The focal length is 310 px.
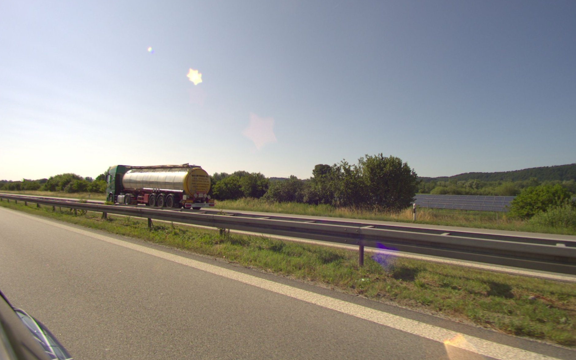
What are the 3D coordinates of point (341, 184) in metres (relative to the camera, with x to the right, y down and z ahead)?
(5.17, 0.45, 29.58)

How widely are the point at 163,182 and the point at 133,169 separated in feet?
22.0

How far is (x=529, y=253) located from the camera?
375 centimetres

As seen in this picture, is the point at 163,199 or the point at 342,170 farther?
the point at 342,170

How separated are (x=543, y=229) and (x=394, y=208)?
16.0 m

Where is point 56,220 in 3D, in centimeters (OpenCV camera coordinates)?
(-1032, 174, 1356)

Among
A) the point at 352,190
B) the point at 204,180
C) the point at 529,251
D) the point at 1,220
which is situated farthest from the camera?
the point at 352,190

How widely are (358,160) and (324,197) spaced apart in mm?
5060

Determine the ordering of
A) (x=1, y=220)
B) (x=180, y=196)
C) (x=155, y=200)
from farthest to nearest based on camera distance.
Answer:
(x=155, y=200)
(x=180, y=196)
(x=1, y=220)

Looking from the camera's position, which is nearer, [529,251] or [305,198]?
[529,251]

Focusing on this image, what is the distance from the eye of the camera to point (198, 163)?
20.5m

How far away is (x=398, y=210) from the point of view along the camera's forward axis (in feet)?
86.7

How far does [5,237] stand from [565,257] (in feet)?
42.2

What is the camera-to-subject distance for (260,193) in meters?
38.7

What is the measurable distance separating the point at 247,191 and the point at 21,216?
25109 mm

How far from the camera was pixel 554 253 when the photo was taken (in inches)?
142

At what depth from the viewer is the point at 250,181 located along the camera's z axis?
130 ft

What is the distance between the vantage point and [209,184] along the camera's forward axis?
2008cm

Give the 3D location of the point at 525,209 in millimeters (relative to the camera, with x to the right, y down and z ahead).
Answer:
(20001, 2395, 25965)

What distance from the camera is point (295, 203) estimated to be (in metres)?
31.6

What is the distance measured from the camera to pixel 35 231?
9995mm

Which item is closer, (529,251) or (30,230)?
(529,251)

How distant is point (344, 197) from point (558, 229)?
1814 centimetres
